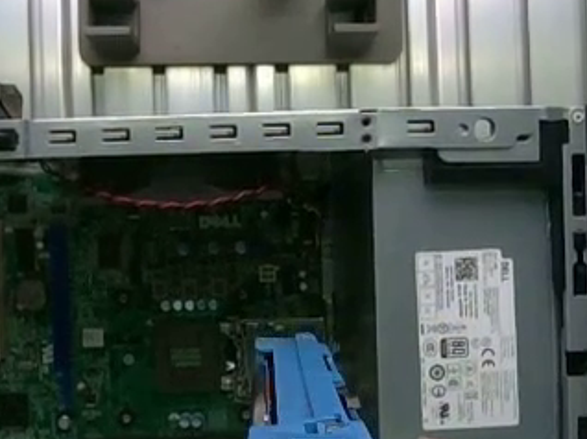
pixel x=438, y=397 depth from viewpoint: 320 millimeters
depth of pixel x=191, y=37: 464 millimeters
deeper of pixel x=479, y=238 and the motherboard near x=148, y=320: the motherboard near x=148, y=320
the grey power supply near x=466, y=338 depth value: 321 millimeters
